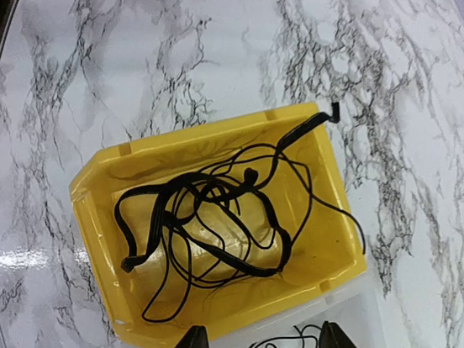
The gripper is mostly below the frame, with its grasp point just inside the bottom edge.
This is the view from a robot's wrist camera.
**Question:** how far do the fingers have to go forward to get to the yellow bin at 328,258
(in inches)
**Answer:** 3.7 inches

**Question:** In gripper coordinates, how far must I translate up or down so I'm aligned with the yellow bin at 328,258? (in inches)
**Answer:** 1.6 inches down

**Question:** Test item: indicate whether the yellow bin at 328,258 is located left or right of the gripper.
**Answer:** Right

